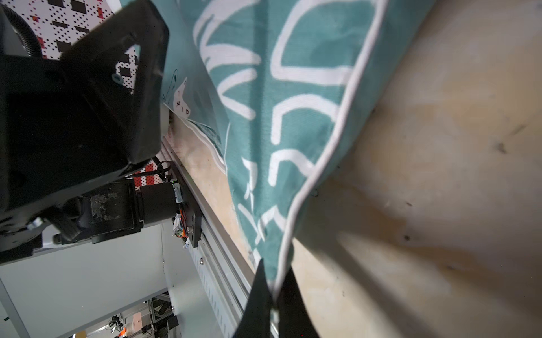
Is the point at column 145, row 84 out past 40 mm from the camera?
yep

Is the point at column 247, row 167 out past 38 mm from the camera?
yep

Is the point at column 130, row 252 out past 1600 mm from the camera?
nope

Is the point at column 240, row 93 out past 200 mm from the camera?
nope

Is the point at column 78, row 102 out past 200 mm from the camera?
nope

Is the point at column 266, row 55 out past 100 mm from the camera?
nope

